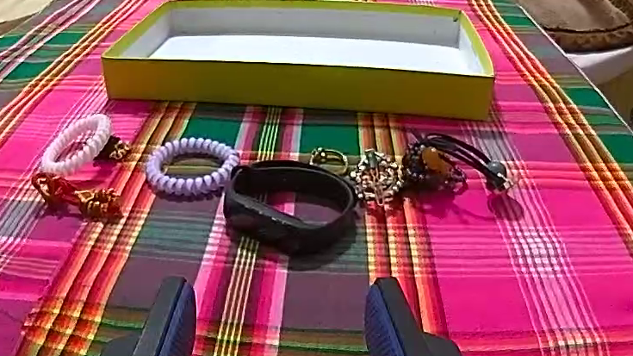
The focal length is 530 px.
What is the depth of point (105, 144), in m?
0.32
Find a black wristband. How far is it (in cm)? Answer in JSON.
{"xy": [248, 213], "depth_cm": 25.3}
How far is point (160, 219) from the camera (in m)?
0.27
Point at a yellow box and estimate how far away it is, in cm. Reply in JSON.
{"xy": [311, 34], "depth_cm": 48.5}
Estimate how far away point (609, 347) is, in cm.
18.6
